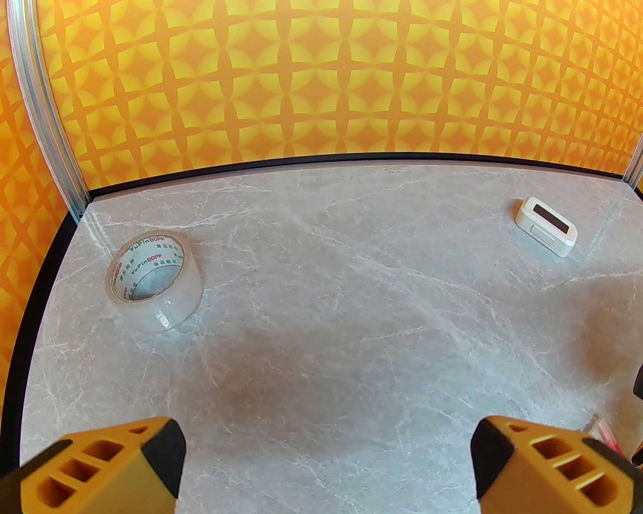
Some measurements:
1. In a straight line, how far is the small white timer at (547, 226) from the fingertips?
397 mm
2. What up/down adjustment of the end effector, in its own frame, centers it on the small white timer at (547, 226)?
26 mm down
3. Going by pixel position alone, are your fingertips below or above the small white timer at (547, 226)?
below
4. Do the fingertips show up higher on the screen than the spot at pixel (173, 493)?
yes
